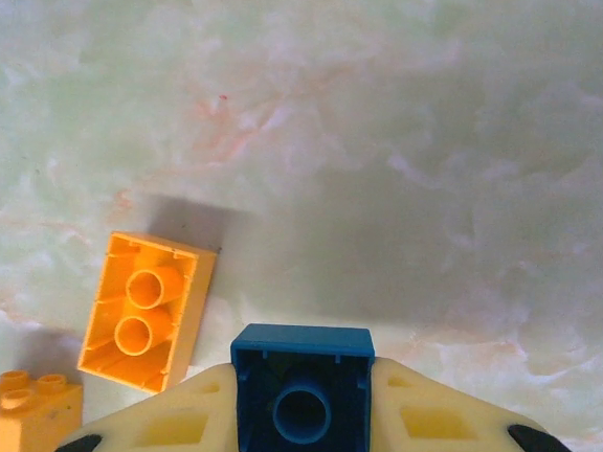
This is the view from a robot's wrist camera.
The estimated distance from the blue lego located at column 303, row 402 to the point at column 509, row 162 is 4.3 inches.
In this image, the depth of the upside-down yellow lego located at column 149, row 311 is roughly 5.4 inches.
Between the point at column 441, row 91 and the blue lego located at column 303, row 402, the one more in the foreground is the blue lego located at column 303, row 402.
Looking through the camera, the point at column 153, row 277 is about 5.5 inches away.
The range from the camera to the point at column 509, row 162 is 5.7 inches.
